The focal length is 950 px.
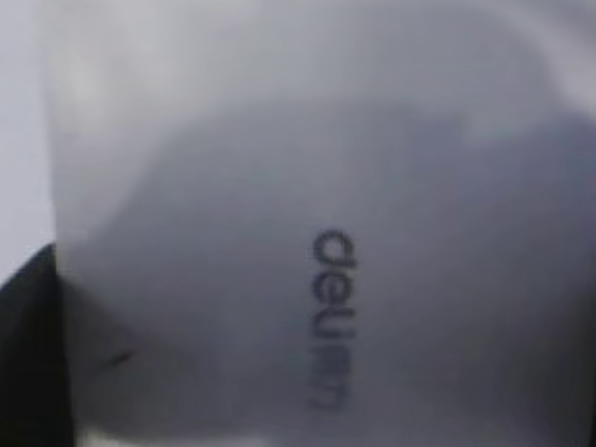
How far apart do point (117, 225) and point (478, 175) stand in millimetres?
38

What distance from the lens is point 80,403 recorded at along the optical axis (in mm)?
113

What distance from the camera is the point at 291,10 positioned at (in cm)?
9.0

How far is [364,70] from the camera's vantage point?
3.62 inches

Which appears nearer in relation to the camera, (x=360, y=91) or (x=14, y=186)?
(x=360, y=91)

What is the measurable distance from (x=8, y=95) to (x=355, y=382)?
28.1 centimetres

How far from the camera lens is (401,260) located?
100 mm

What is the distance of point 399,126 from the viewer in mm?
94

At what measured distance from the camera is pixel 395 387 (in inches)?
4.23

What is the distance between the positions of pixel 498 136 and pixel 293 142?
0.021 metres

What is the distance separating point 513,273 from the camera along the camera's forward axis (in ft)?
0.333

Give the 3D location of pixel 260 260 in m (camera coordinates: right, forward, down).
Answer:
(-0.004, 0.101, 0.004)

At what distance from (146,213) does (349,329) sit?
2.5 cm

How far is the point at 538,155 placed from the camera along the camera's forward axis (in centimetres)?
9.6

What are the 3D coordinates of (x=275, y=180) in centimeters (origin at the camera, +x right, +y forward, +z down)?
(-0.2, 9.7, -0.4)

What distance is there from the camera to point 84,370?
11.1 cm

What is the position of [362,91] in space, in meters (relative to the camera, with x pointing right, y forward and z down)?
(0.006, 0.093, -0.013)

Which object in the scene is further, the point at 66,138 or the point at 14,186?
the point at 14,186

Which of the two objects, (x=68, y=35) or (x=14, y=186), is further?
(x=14, y=186)

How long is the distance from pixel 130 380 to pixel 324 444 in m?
0.023
